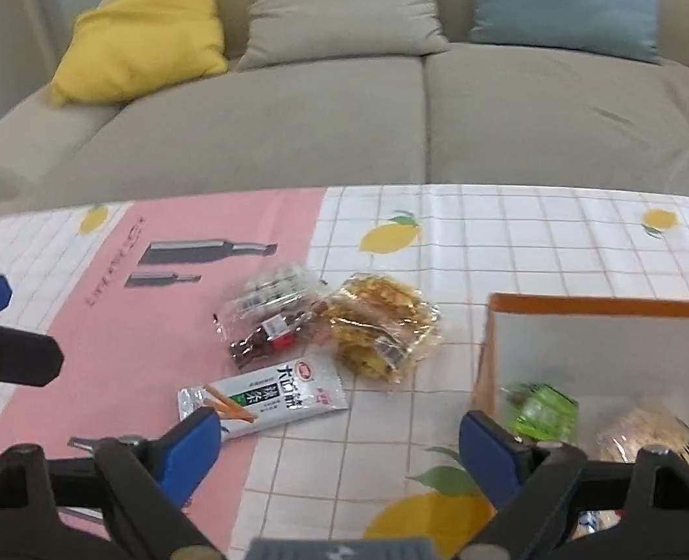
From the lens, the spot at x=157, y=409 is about 40 cm away.
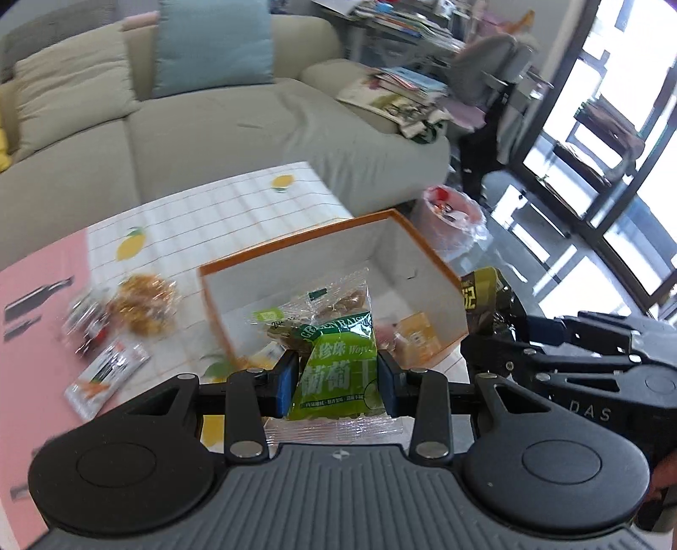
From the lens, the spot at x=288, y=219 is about 56 cm away.
